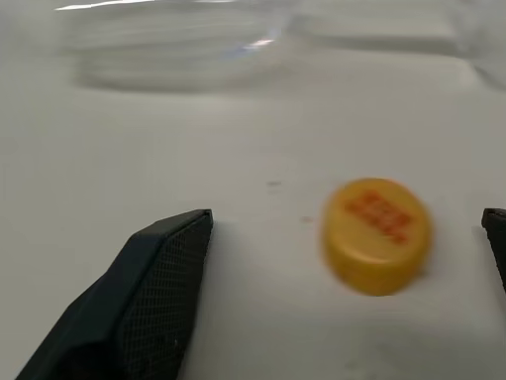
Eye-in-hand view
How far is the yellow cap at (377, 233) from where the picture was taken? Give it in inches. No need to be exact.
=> 4 inches
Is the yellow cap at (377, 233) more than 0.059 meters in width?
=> nope
